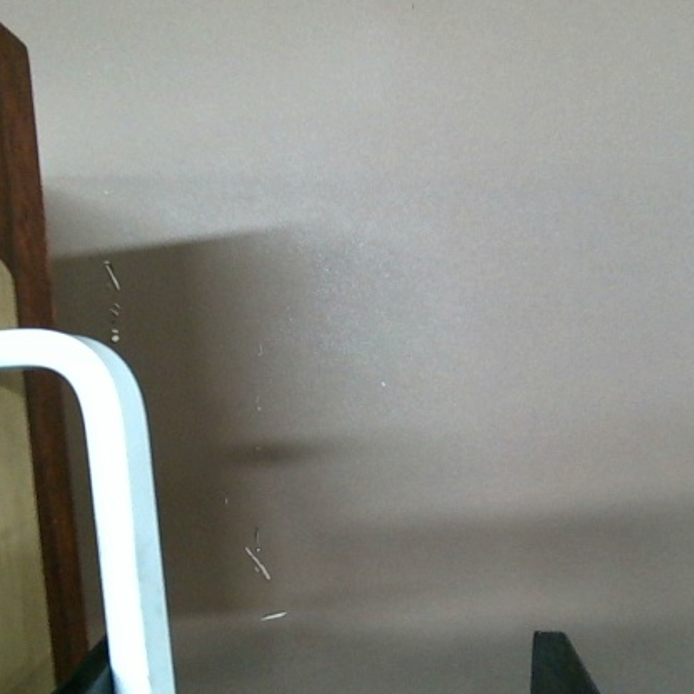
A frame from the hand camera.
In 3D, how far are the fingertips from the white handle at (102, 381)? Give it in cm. 8.8
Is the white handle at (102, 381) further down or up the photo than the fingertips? up
